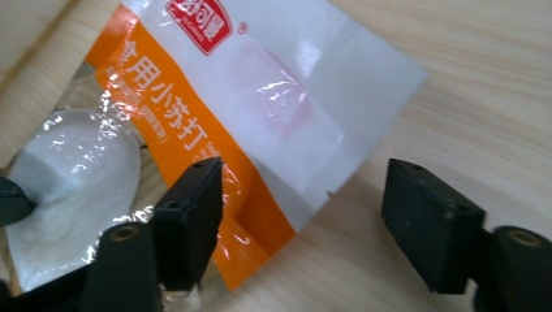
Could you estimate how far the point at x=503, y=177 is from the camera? around 110 millimeters
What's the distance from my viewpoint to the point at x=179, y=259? around 68 millimeters
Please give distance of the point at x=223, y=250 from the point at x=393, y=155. around 82 millimeters
